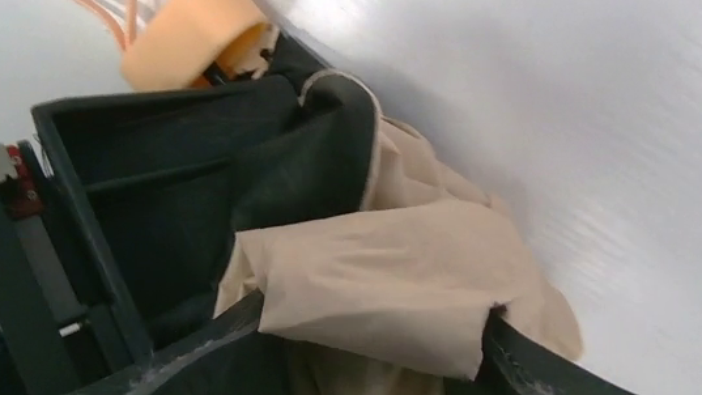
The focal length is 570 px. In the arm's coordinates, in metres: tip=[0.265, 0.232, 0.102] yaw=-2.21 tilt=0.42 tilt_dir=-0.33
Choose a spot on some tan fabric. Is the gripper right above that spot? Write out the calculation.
Tan fabric: at (384, 280)
Spot straight below the gripper: (361, 294)
Error right in the picture: about 0.009 m
Error up in the picture: about 0.023 m
Picture right, in the arm's axes = (cos(yaw), sin(yaw)) = (cos(-2.21), sin(-2.21)) = (-0.597, -0.803)
Picture up, in the arm's axes = (-sin(yaw), cos(yaw)) = (0.803, -0.597)
Move = error right * picture right + error up * picture up = 0.009 * (-0.597, -0.803) + 0.023 * (0.803, -0.597) = (0.013, -0.021) m
New position = tip + move = (0.265, 0.232) + (0.013, -0.021) = (0.278, 0.211) m
Distance to move = sqrt(0.013^2 + (-0.021)^2) = 0.025 m
Lined up (within 0.02 m)? 0.025 >= 0.02, so no
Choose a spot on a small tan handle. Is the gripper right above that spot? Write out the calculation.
Small tan handle: at (203, 30)
Spot straight below the gripper: (361, 294)
Error right in the picture: about -0.060 m
Error up in the picture: about 0.057 m
Picture right, in the arm's axes = (cos(yaw), sin(yaw)) = (cos(-2.21), sin(-2.21)) = (-0.597, -0.803)
Picture up, in the arm's axes = (-sin(yaw), cos(yaw)) = (0.803, -0.597)
Move = error right * picture right + error up * picture up = -0.060 * (-0.597, -0.803) + 0.057 * (0.803, -0.597) = (0.082, 0.014) m
New position = tip + move = (0.265, 0.232) + (0.082, 0.014) = (0.347, 0.246) m
Distance to move = sqrt(0.082^2 + 0.014^2) = 0.083 m
Lined up (within 0.02 m)? 0.083 >= 0.02, so no
